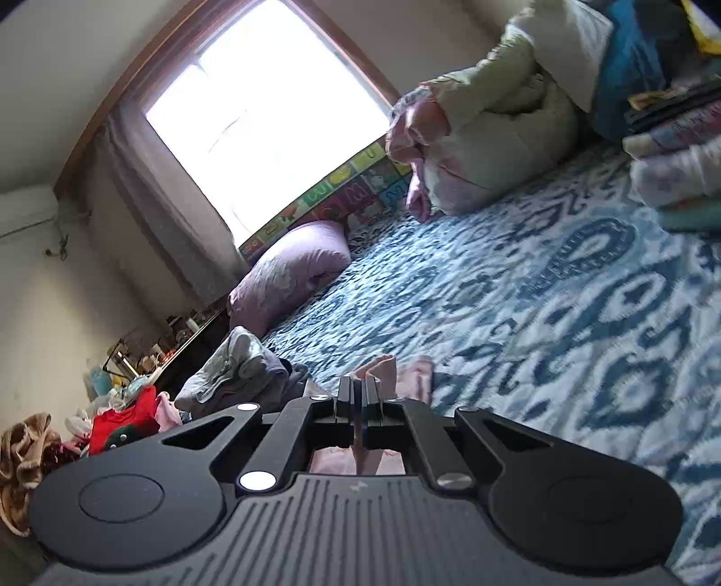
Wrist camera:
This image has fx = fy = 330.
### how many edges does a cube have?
12 edges

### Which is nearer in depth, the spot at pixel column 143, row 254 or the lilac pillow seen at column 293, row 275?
The lilac pillow seen at column 293, row 275.

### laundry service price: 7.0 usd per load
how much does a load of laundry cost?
7.0 usd per load

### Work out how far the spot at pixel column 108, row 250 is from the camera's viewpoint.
2.02 metres.

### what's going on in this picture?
a tilted view of a bedroom with a blue and white patterned bed, piles of clothes and bedding, a bright window, and a black gripper in the foreground.

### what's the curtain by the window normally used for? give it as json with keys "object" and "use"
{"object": "curtain", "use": "blocking light and giving privacy"}

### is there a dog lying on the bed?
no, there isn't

